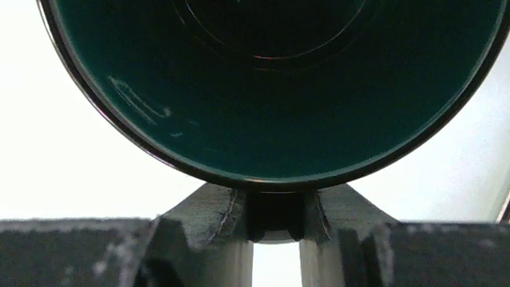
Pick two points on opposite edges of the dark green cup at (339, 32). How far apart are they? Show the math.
Physical span ≈ 10.1 cm
Edges: (50, 32), (506, 32)
Apparent span = 506 − 50 = 456 px
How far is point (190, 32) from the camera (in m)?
0.14
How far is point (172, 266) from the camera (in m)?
0.04
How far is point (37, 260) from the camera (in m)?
0.03
